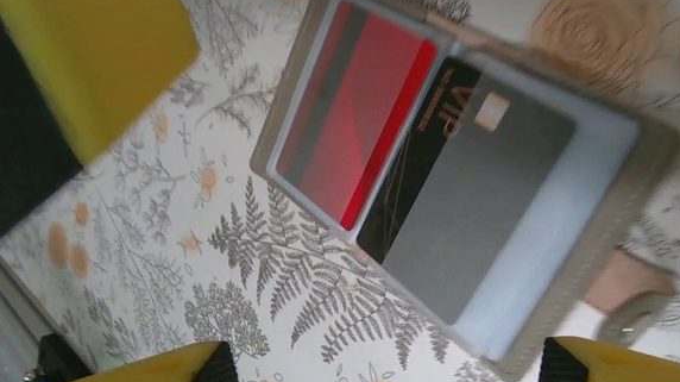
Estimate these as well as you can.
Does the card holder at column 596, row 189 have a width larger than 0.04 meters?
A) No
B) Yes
B

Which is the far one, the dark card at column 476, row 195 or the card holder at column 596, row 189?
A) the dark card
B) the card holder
A

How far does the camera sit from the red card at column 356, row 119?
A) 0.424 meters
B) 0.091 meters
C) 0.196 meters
C

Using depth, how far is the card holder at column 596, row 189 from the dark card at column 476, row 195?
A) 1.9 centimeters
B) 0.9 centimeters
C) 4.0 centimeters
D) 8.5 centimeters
C

